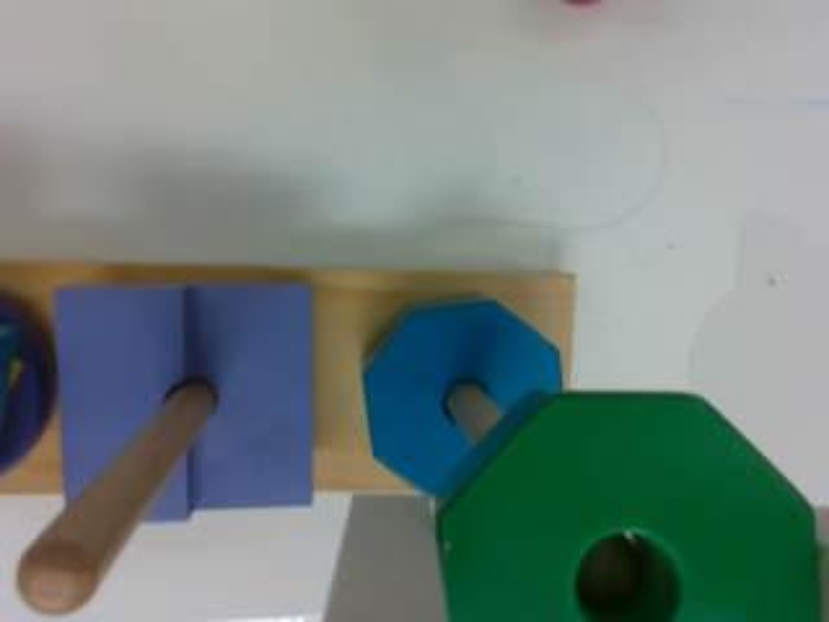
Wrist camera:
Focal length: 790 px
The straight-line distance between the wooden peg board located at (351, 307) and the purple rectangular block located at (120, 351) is 85 mm.
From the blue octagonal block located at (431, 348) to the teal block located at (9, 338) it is 133 mm.
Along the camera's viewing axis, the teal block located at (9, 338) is 246 mm out.
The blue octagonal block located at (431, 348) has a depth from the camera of 273 mm.
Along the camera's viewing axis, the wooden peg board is 302 mm out.
